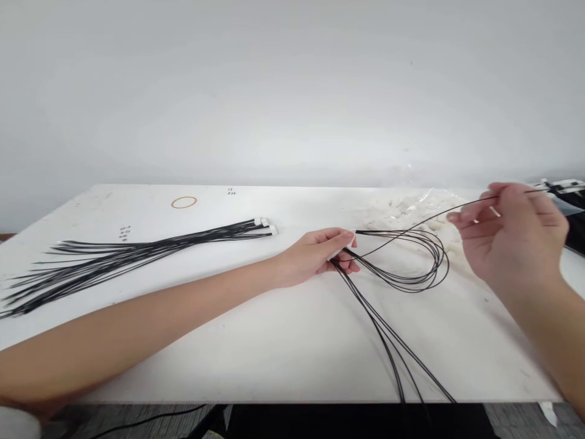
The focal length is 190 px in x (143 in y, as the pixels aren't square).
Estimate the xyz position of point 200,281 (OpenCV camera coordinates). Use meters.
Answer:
(-0.094, 0.086, 0.215)

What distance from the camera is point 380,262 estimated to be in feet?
0.89

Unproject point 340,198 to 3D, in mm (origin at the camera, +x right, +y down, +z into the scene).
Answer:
(96, -55, 373)

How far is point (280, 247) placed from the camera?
303mm

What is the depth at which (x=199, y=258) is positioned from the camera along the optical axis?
298 mm

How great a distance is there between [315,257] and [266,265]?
0.185ft

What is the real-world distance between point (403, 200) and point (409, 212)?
0.04 metres

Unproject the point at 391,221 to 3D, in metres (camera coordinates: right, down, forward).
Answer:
(0.169, 0.004, 0.308)

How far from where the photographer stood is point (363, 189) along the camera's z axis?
38.8cm

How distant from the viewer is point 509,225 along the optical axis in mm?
140

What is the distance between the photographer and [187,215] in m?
0.38

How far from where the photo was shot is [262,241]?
0.31 m

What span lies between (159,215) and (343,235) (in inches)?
13.35

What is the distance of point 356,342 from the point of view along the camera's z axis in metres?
0.20

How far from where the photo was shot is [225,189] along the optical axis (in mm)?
429
